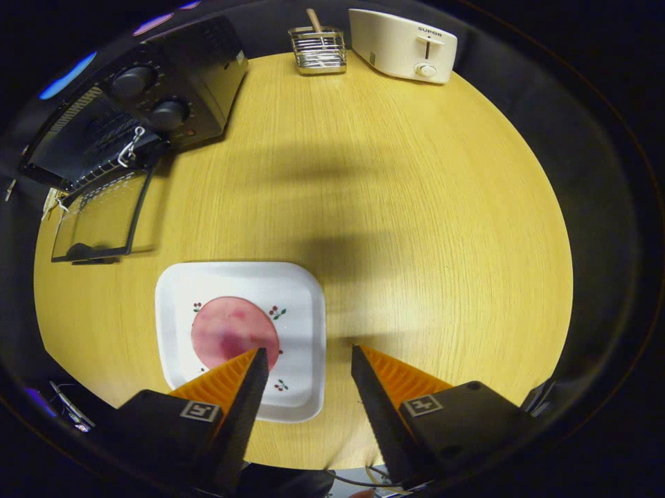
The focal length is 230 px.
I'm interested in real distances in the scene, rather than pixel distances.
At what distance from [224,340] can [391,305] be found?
14.7 cm

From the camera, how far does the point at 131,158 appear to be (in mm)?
156

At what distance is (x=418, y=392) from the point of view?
8.1 centimetres

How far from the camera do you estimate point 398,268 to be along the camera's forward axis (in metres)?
0.182

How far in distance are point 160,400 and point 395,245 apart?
0.197 m

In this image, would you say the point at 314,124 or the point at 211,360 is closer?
the point at 211,360

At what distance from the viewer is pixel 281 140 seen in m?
0.205

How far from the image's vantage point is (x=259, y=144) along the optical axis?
0.205 metres

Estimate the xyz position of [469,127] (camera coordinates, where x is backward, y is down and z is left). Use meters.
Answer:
(-0.207, -0.177, -0.179)

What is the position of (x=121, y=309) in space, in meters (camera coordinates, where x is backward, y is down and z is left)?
(-0.180, 0.085, 0.260)

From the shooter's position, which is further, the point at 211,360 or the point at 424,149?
the point at 424,149

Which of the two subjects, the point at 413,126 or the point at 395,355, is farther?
the point at 413,126

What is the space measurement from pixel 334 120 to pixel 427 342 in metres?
0.266

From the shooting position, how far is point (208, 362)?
160 millimetres

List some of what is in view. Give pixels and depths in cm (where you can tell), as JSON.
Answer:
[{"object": "white plate", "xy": [302, 290], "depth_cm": 17.5}, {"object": "toaster oven", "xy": [136, 124]}]

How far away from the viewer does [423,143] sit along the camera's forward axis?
0.202 meters

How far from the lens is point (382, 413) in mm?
75

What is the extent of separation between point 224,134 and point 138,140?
0.103 m
